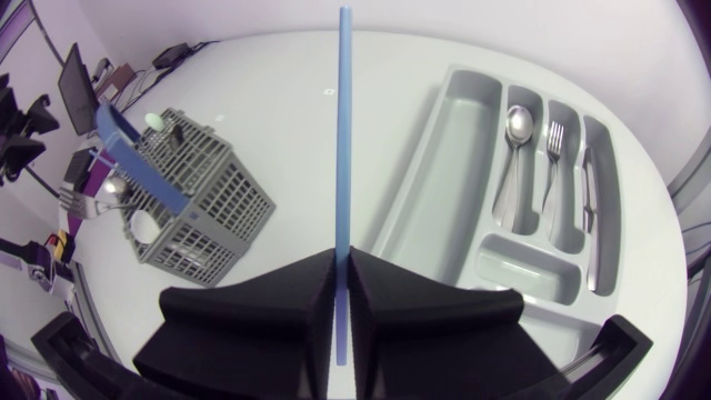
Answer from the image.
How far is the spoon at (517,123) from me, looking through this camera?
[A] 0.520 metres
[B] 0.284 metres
B
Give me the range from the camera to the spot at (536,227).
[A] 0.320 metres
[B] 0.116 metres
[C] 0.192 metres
C
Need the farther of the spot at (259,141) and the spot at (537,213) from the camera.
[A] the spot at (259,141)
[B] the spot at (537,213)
A
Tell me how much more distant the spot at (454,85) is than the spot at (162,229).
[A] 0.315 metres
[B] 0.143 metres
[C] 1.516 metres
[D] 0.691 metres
B
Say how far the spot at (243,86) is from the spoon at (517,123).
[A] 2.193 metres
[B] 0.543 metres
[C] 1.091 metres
B
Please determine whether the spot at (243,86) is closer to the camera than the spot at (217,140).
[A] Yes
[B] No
B
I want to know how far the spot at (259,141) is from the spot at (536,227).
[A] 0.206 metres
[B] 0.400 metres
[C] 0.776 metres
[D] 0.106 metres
B
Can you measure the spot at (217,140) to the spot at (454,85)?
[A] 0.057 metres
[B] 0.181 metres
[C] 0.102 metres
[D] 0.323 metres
D
